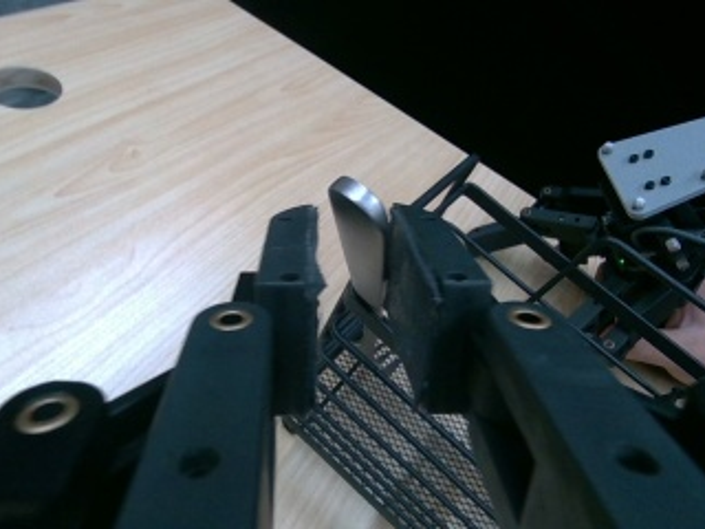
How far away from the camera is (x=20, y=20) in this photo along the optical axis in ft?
1.210

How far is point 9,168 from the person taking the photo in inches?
11.07

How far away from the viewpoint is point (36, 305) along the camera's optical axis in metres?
0.236

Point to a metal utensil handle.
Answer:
(358, 217)

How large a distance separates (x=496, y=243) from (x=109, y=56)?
34.0cm

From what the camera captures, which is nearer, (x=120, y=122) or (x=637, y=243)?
(x=637, y=243)

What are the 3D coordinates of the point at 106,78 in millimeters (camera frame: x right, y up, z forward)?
(-192, 145, 360)

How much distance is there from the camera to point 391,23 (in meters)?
0.829

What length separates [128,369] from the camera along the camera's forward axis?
0.761 ft

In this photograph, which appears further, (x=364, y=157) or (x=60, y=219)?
(x=364, y=157)

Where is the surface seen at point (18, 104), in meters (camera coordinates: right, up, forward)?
(-0.234, 0.112, 0.320)

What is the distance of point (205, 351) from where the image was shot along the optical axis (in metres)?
0.068

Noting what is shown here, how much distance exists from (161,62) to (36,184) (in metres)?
0.169

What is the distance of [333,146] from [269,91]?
81mm

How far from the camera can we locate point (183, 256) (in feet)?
0.927

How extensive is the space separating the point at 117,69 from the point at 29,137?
0.341 ft

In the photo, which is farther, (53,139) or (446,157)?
(446,157)

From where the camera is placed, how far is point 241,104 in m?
0.391
